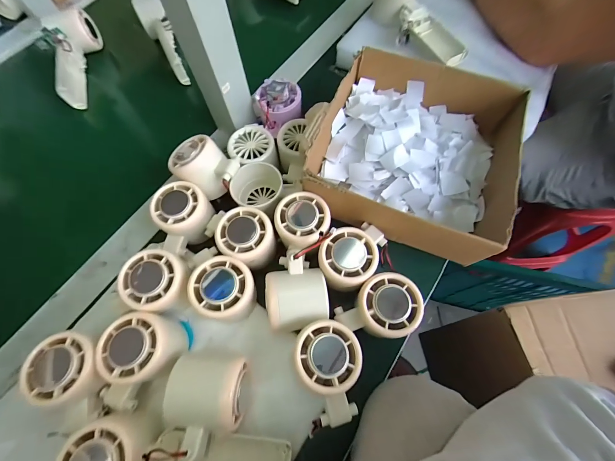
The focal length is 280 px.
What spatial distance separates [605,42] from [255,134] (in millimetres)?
440

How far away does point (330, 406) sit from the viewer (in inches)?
8.91

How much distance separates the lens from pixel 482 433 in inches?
6.65

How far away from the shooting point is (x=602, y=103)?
1.743 feet

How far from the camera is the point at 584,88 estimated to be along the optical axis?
1.877 feet

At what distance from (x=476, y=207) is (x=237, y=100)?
307 millimetres

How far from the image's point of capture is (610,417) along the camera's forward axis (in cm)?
15.2

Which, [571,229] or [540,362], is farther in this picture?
[571,229]

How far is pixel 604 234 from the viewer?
0.72 m

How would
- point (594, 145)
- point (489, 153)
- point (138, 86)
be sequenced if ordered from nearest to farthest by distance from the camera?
point (489, 153) → point (594, 145) → point (138, 86)

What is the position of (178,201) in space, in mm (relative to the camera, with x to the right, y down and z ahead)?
(-134, -30, 295)

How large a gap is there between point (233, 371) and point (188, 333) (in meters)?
0.08

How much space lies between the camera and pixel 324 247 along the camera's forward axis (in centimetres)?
27.1

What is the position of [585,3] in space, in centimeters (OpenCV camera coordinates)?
(33.6, -27.5, 34.2)

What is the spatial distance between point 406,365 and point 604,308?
1.085ft

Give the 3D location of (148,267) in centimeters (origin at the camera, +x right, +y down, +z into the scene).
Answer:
(-14.4, 3.4, 25.7)

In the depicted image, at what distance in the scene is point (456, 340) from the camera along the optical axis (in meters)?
0.41

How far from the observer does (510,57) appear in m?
0.42

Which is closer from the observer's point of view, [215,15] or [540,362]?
[215,15]

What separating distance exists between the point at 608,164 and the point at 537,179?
10.2cm

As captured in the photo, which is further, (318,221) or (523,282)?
(523,282)

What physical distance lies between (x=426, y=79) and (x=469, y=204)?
0.530ft

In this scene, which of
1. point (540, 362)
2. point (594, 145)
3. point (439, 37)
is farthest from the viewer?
point (594, 145)
